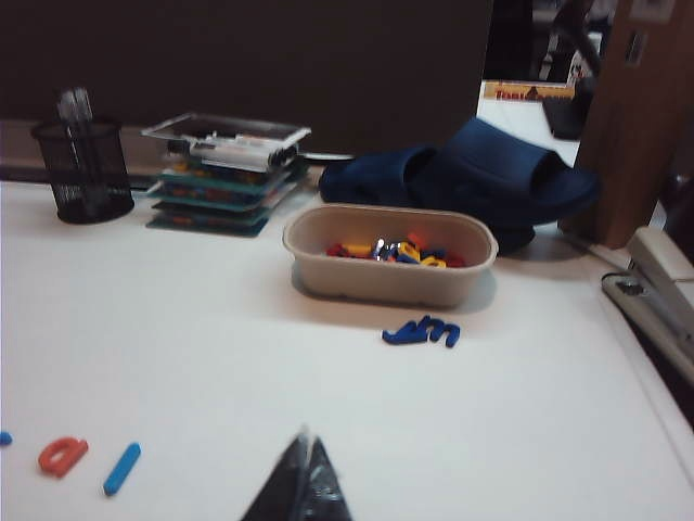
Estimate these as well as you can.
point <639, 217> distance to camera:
53.1cm
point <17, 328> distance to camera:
40.3cm
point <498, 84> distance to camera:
122.8cm
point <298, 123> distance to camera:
71.9cm
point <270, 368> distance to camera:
36.7cm
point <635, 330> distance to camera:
41.8cm
